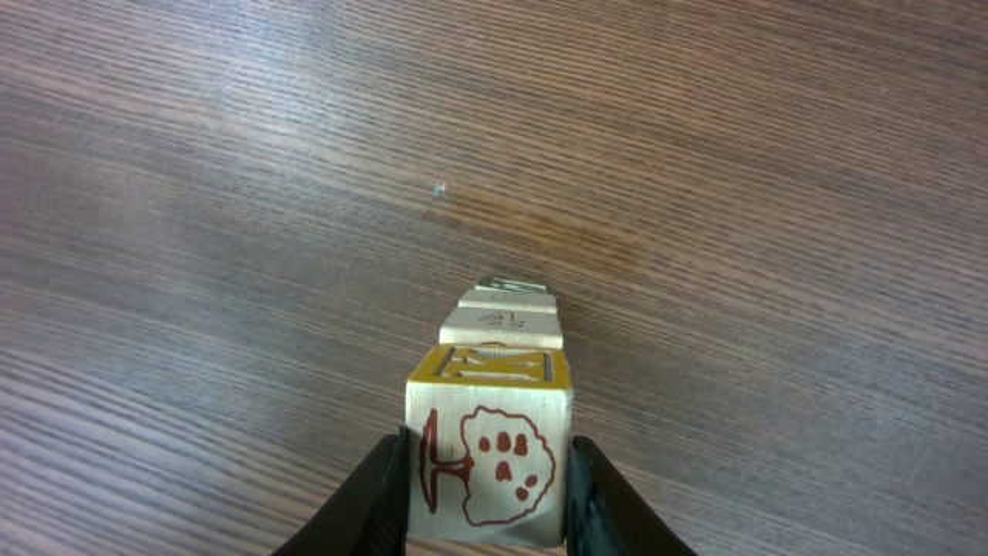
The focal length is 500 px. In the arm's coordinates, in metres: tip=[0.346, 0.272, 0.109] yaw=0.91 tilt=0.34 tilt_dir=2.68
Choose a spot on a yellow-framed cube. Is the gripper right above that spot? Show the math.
Yellow-framed cube: at (487, 440)
Spot straight below the gripper: (488, 460)
Offset right in the image ≈ 0.001 m
Offset up in the image ≈ 0.006 m
Image right, in the arm's axes = (cos(yaw), sin(yaw)) = (cos(0.91), sin(0.91)) = (0.614, 0.790)
Image up, in the arm's axes = (-sin(yaw), cos(yaw)) = (-0.790, 0.614)
Move = offset right * image right + offset up * image up = 0.001 * (0.614, 0.790) + 0.006 * (-0.790, 0.614) = (-0.004, 0.004) m
Goal = tip + move = (0.346, 0.272) + (-0.004, 0.004) = (0.342, 0.276) m
Distance to move = sqrt((-0.004)^2 + 0.004^2) = 0.006 m
Lined up (within 0.02 m)? 0.006 < 0.02, so yes
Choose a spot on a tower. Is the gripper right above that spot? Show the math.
Tower: at (497, 323)
Spot straight below the gripper: (488, 460)
Offset right in the image ≈ -0.001 m
Offset up in the image ≈ 0.019 m
Image right, in the arm's axes = (cos(yaw), sin(yaw)) = (cos(0.91), sin(0.91)) = (0.614, 0.790)
Image up, in the arm's axes = (-sin(yaw), cos(yaw)) = (-0.790, 0.614)
Move = offset right * image right + offset up * image up = -0.001 * (0.614, 0.790) + 0.019 * (-0.790, 0.614) = (-0.016, 0.011) m
Goal = tip + move = (0.346, 0.272) + (-0.016, 0.011) = (0.330, 0.283) m
Distance to move = sqrt((-0.016)^2 + 0.011^2) = 0.019 m
Lined up (within 0.02 m)? 0.019 < 0.02, so yes
